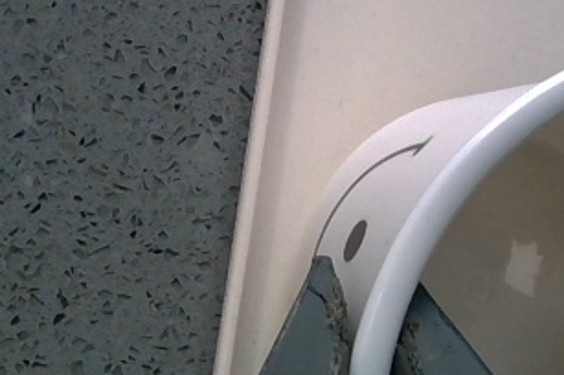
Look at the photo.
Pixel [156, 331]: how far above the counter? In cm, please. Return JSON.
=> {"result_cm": 0.0}
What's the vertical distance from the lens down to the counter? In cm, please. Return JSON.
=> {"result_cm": 16.0}
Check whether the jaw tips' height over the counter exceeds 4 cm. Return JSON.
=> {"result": true}
